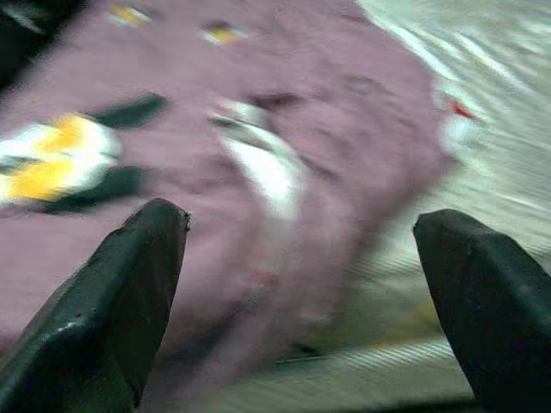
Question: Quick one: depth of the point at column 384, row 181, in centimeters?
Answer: 28.8

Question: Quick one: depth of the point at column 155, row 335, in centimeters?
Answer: 7.9

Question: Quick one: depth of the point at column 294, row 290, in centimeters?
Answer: 22.1

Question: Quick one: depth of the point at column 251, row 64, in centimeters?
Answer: 54.6

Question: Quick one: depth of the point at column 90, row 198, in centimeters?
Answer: 31.5

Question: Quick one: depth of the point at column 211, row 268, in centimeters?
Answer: 22.3

